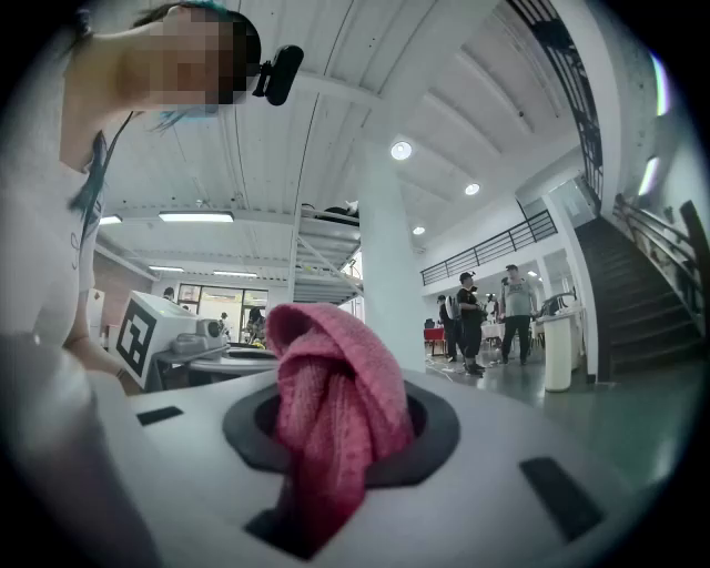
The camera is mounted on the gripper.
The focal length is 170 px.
> What's the camera's distance to pixel column 240, row 232, in centimetres? Write numbers in words.
two hundred ninety-eight centimetres
> Which has more distance from the camera: pixel column 459, row 155 or pixel column 250, row 208?
pixel column 459, row 155
> When you look at this photo, can you tell me which of the two, pixel column 438, row 292 or pixel column 457, row 149, is positioned farther away from the camera that took it?
pixel column 438, row 292
> Depth of pixel column 427, row 257 from the viewer, in centimetres? Write numbers in words.
seven hundred seventy-nine centimetres
> Along the viewing direction, how far away is pixel column 403, row 247, in centimetres? Write numbers in words.
ninety-five centimetres
> How much is the distance from pixel column 427, row 257 to pixel column 403, row 247, in centimetres? Write numbers in words.
seven hundred seventy-seven centimetres
> distance from pixel column 250, row 208 to pixel column 438, row 292, in centimetres? Write numbers in words.
seven hundred forty-seven centimetres
